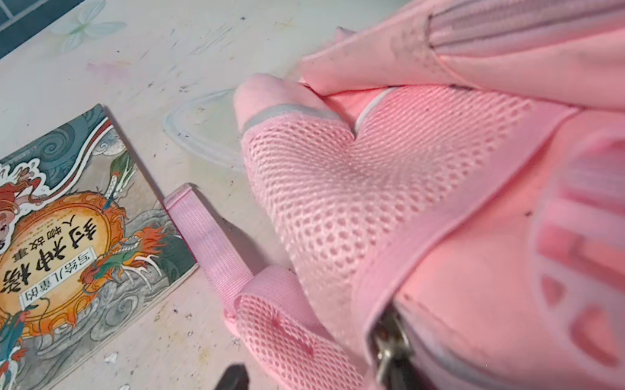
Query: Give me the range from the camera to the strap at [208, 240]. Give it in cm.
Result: The strap at [208, 240] sits about 30.7 cm away.
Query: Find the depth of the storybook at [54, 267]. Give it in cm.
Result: About 31.9 cm from the camera.
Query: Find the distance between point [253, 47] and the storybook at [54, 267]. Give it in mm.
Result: It's about 276 mm.
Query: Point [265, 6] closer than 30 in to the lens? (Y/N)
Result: Y
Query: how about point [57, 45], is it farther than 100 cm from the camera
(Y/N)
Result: N
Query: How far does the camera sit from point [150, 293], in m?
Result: 0.292 m.
